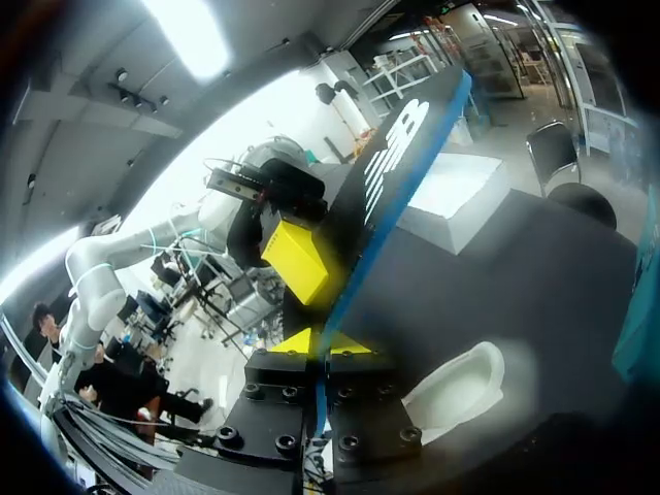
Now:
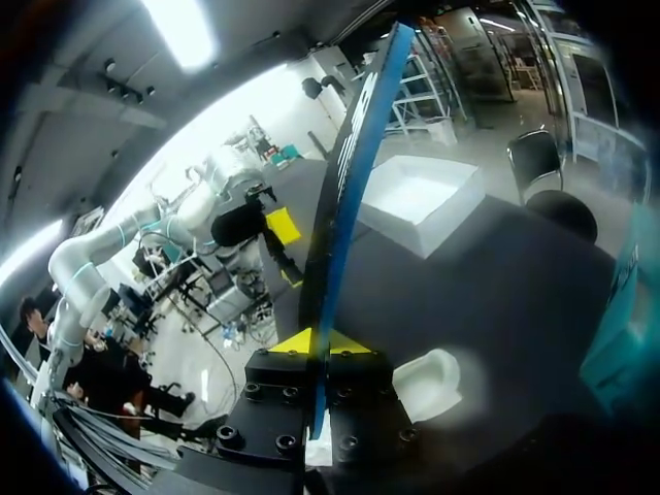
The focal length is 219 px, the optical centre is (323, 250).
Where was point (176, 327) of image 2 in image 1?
[195, 333]
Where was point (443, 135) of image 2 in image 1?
[459, 135]
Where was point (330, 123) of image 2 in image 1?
[345, 128]
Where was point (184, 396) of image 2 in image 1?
[201, 402]
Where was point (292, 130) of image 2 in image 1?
[308, 136]
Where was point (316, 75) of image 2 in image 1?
[328, 81]
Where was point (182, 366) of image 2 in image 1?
[200, 372]
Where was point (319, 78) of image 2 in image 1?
[331, 84]
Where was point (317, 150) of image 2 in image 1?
[333, 154]
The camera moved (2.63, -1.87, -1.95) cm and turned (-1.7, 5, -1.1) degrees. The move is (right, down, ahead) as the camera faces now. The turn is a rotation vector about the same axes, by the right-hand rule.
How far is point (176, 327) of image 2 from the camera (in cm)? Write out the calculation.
Match in image 1: (195, 333)
Lens distortion: too large to triangulate
Depth ≈ 266.4 cm
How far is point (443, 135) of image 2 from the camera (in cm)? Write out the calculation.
Match in image 1: (459, 135)
Lens distortion: too large to triangulate
Depth ≈ 239.8 cm
